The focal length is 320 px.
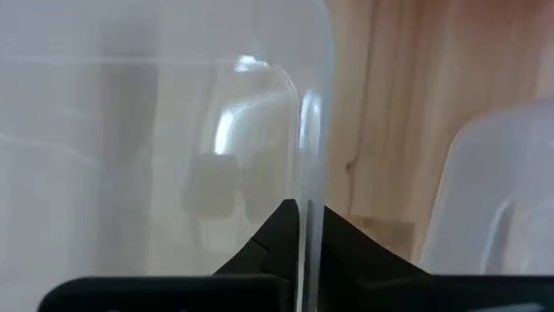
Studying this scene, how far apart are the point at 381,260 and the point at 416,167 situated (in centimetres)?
10.2

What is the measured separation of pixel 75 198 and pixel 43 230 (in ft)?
0.087

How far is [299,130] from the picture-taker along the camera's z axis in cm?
15.4

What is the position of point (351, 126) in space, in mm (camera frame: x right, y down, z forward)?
(36, -14, 154)

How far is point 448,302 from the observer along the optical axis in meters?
0.036

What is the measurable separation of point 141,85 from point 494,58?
0.169 meters

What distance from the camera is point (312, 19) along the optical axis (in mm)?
150

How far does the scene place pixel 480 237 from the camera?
155 mm

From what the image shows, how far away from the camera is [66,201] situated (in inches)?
6.41

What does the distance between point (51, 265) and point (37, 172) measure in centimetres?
5.1

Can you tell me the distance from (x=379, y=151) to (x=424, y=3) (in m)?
0.072

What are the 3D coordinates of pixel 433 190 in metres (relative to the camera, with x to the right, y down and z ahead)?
(0.076, 0.017, 0.154)

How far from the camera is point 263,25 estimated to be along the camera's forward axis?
0.496 feet

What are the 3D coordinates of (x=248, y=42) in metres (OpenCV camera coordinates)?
(-0.014, -0.055, 0.152)

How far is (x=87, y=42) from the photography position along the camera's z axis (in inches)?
6.12

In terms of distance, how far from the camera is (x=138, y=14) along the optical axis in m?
0.153

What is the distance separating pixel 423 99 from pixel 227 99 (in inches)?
3.69

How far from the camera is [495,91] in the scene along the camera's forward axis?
0.149 metres
